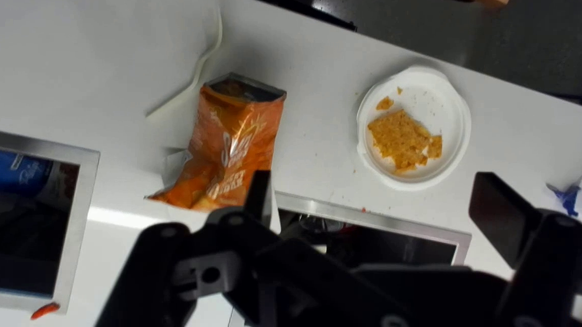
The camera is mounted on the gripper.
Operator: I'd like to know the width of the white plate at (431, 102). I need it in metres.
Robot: I'd say 0.146 m.
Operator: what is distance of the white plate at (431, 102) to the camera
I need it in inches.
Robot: Looks like 18.2 in.
